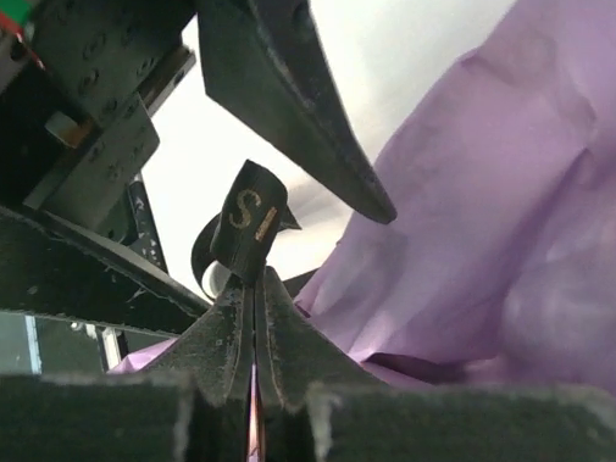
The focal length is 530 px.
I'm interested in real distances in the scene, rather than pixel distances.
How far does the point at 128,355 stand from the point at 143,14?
24.2 centimetres

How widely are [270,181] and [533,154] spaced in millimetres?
102

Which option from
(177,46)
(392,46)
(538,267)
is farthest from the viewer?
(392,46)

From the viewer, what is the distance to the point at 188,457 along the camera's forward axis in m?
0.034

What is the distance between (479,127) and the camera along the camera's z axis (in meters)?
0.192

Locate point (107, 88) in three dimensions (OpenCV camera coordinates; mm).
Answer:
(-48, -34, 120)

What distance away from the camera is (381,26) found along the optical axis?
0.982ft

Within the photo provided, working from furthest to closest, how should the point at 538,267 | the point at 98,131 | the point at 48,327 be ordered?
the point at 48,327 → the point at 538,267 → the point at 98,131

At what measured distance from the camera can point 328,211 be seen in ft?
0.938

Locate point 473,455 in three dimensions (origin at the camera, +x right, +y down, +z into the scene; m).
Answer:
(0.010, 0.013, 0.032)

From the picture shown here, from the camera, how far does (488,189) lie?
18.7cm

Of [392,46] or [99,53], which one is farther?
[392,46]

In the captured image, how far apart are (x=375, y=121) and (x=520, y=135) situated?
0.361 feet

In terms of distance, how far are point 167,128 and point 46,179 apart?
0.243 metres

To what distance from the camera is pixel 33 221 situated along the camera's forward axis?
0.099 m

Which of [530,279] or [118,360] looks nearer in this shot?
[530,279]

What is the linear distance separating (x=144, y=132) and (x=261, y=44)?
0.173 feet

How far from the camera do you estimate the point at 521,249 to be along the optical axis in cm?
19.1

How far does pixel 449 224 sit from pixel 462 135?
33 mm

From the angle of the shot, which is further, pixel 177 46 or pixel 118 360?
pixel 118 360

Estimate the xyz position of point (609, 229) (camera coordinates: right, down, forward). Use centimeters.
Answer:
(10.0, -0.1, 18.4)

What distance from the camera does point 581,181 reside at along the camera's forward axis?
0.599 ft

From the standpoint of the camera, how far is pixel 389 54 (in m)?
0.293
